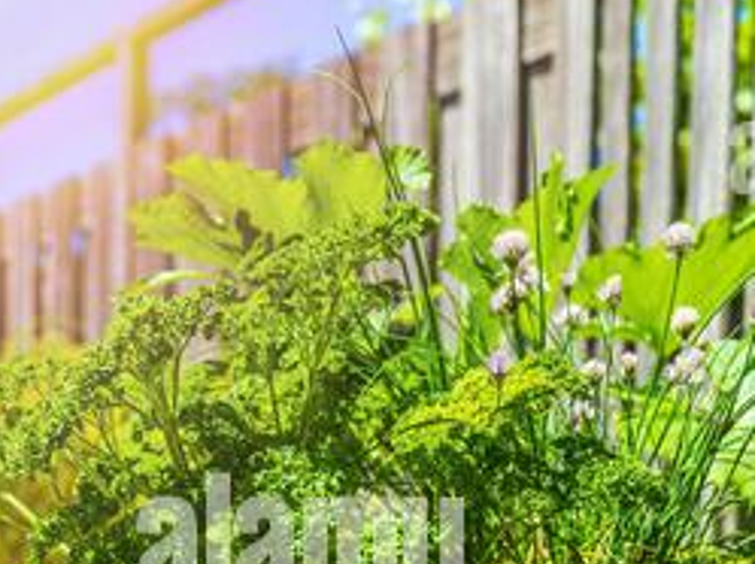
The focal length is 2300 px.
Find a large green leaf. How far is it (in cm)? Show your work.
Location: (259, 204)
Opposite edges: (137, 228), (386, 180)
Span in pixels = sqrt((386 - 137)^2 + (228 - 180)^2) = 254 px
Actual span: about 31.3 cm
Depth = focal length * actual span / span in pixels = 2300 * 31.3 / 254 = 283.4 cm
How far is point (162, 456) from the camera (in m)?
2.730
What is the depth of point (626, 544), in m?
2.713
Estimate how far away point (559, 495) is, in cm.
264.4
